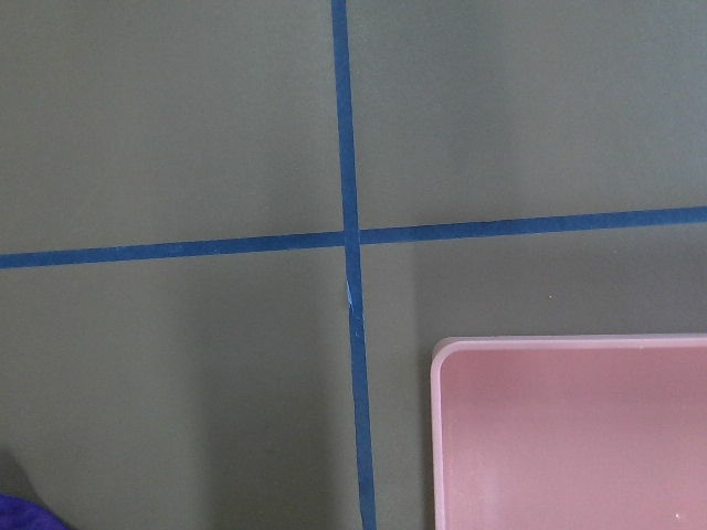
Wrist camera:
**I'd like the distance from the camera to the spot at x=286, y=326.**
About 34.4 centimeters

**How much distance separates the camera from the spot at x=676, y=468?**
About 31.1 centimeters

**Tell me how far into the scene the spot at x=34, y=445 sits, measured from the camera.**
About 35.5 centimeters

